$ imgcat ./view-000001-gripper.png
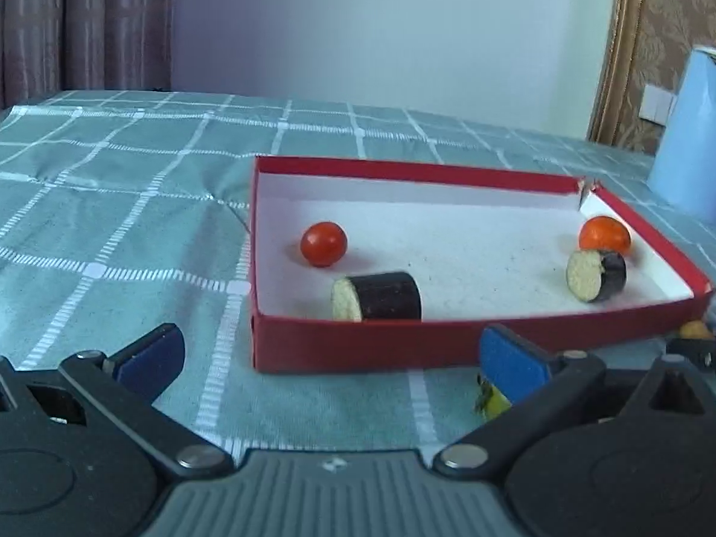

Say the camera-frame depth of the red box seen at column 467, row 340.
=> 19.8 centimetres.
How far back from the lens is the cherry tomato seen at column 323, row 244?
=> 26.8 centimetres.
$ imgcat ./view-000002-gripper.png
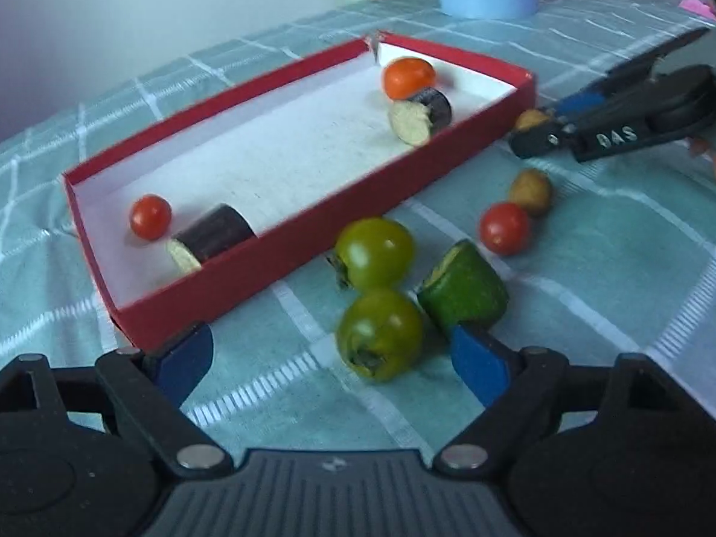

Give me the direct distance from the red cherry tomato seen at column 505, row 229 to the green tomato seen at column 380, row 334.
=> 8.7 centimetres.
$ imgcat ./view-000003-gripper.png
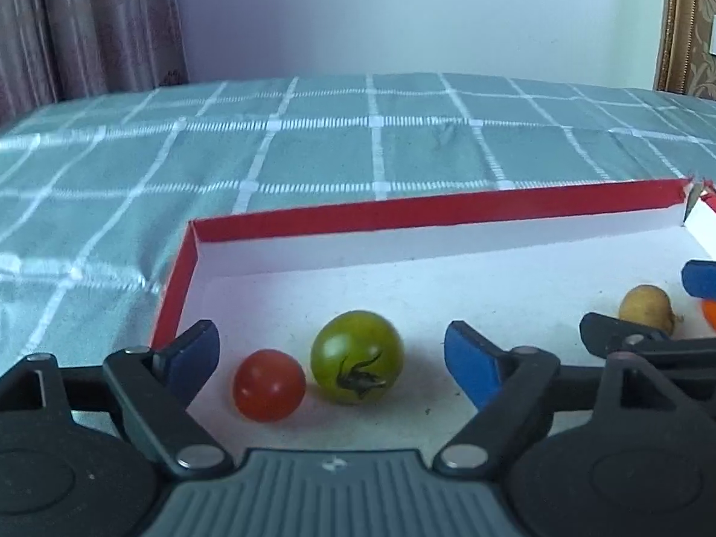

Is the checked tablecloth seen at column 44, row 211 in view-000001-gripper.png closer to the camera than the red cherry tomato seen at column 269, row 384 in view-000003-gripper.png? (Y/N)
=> N.
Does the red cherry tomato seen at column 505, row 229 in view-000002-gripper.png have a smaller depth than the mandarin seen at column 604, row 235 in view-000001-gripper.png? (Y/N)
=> Y.
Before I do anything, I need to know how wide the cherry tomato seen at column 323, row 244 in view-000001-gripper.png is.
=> 2.9 centimetres.
